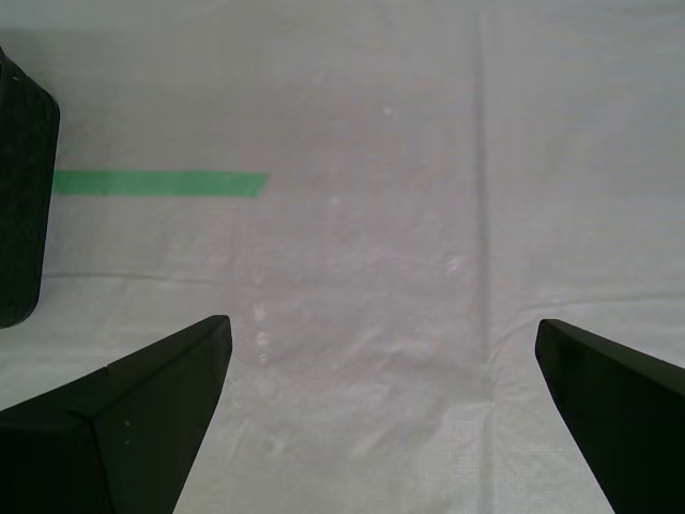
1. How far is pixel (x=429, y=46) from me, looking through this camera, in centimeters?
That's 32.4 cm.
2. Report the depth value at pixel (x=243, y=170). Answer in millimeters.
308 mm, roughly.
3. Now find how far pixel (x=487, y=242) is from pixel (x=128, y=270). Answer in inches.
approx 10.3 in
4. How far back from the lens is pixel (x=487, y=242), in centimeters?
Close to 30.7 cm.
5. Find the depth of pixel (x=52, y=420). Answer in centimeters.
5.5 cm from the camera.
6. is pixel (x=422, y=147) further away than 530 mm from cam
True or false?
False
